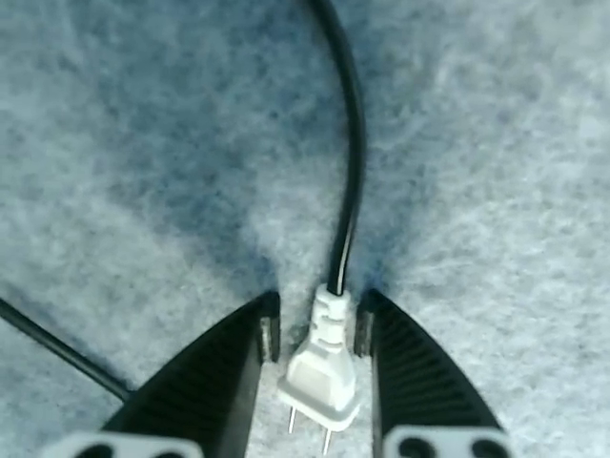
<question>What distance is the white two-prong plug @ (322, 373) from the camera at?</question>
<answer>Close to 0.115 metres.</answer>
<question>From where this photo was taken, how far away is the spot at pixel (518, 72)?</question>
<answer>The depth is 0.084 metres.</answer>
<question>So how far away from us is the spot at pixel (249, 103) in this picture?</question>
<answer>The camera is 0.090 metres from the spot at pixel (249, 103).</answer>
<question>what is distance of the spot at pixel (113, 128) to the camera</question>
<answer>That's 0.095 metres.</answer>
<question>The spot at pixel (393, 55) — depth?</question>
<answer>0.084 metres.</answer>
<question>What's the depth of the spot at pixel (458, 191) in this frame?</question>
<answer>0.098 metres from the camera.</answer>
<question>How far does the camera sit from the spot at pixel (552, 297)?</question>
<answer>Its depth is about 0.113 metres.</answer>
